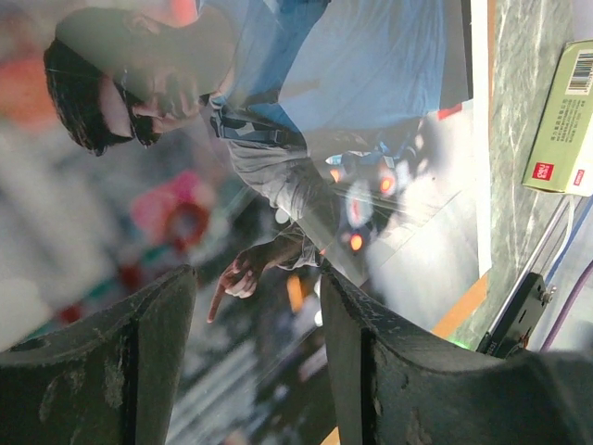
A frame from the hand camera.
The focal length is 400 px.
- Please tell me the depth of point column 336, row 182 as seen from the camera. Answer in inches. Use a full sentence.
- The distance between the camera and point column 336, row 182 comes out to 7.4 inches.
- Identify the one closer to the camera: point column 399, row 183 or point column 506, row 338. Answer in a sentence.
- Of the two, point column 399, row 183 and point column 506, row 338, the one nearest the camera is point column 399, row 183.
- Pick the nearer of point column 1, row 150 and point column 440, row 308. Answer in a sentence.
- Out of point column 1, row 150 and point column 440, row 308, closest to the camera is point column 1, row 150.
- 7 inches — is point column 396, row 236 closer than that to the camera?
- No.
